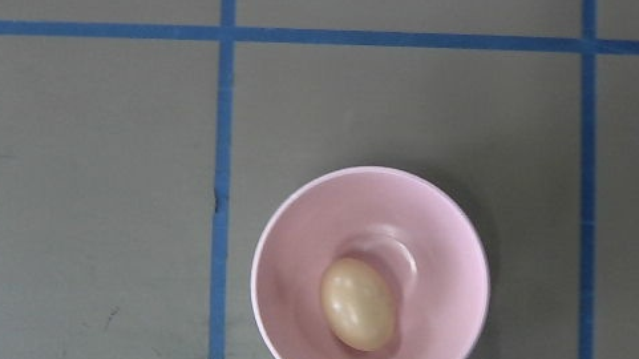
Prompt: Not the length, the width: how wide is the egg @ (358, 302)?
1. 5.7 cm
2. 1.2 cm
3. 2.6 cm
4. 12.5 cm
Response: 1. 5.7 cm

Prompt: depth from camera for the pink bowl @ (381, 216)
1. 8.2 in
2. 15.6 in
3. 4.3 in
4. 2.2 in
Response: 2. 15.6 in

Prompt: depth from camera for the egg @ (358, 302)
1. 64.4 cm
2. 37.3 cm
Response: 2. 37.3 cm

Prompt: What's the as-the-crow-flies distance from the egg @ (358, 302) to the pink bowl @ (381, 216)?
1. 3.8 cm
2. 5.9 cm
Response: 2. 5.9 cm

